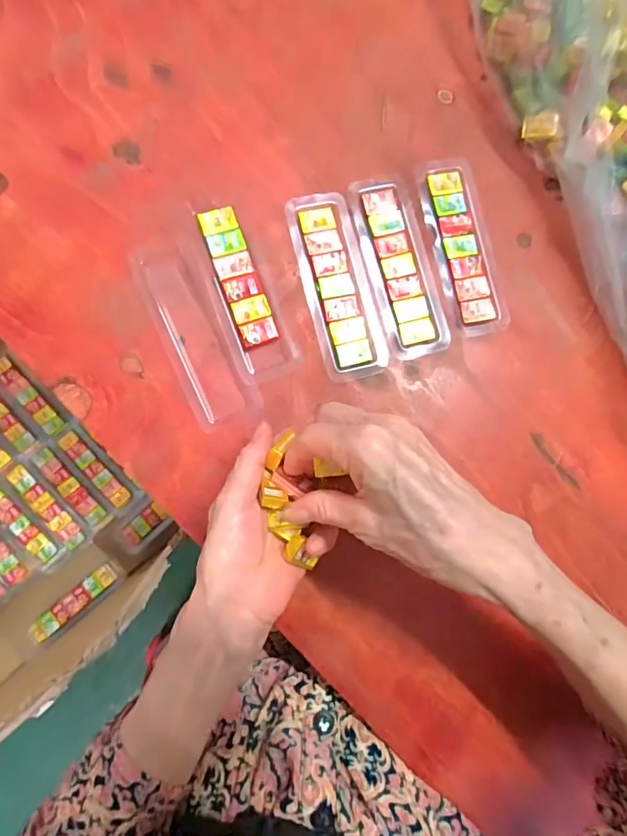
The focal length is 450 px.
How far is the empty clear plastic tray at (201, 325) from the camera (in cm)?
31.5
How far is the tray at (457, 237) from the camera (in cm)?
34.6
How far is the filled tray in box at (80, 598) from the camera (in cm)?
60.7
